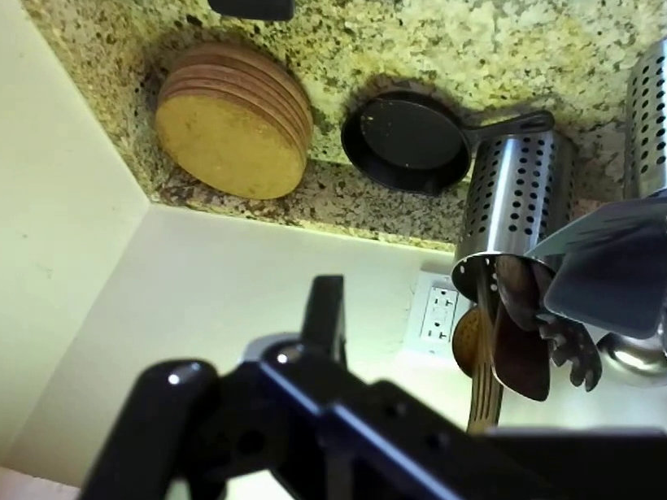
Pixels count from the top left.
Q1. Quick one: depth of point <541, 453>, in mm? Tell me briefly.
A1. Its depth is about 89 millimetres.

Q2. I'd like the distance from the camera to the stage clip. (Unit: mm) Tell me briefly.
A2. I don't see any stage clip in this image.

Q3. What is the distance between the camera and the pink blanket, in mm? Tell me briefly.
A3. The camera can't see the pink blanket from here.

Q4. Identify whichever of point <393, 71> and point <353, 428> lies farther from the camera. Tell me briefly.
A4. Probably point <393, 71>.

